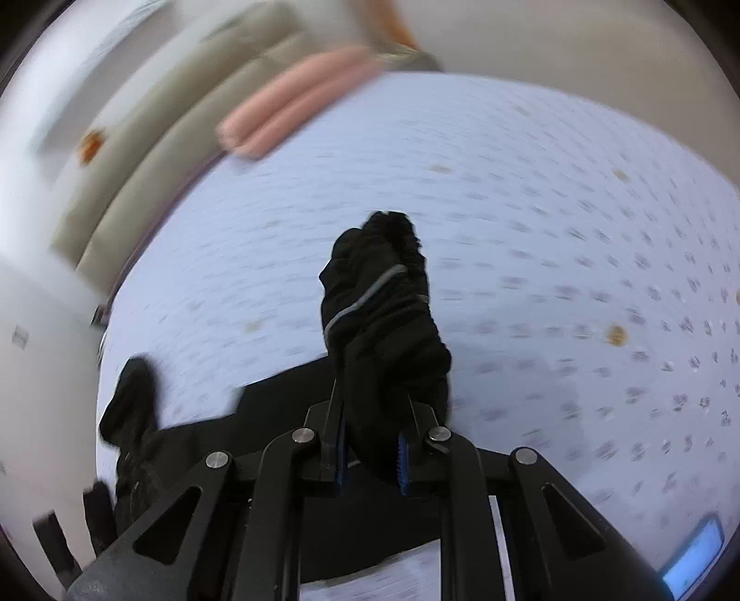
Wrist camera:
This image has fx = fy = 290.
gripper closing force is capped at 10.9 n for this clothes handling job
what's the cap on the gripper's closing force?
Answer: 10.9 n
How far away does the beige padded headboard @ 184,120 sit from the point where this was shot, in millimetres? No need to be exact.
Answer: 983 mm
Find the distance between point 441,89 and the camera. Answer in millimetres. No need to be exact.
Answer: 571 mm
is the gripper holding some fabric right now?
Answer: yes, it has a bunched-up piece of dark fabric between its fingers.
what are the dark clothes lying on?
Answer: a bed with a patterned white sheet
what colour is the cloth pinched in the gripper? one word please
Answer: black
